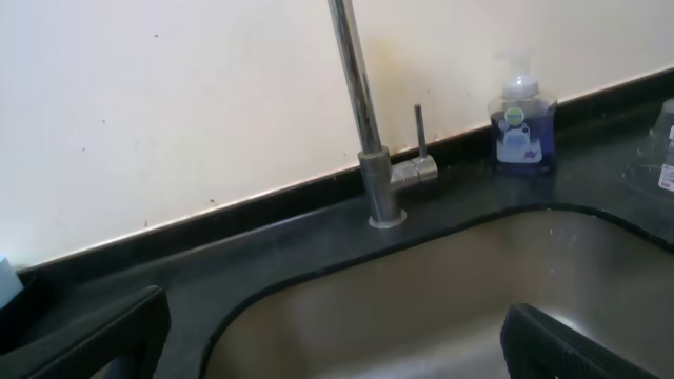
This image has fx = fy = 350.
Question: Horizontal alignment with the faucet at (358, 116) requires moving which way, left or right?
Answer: right

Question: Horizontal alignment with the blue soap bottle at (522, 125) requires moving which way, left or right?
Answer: right

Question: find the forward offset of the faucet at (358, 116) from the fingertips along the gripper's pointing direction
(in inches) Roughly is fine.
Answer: 12

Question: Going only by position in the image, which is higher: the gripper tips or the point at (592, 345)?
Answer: the gripper tips

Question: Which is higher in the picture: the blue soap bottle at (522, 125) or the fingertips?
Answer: the blue soap bottle at (522, 125)

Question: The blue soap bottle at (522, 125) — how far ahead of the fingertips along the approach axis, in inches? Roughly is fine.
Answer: 14

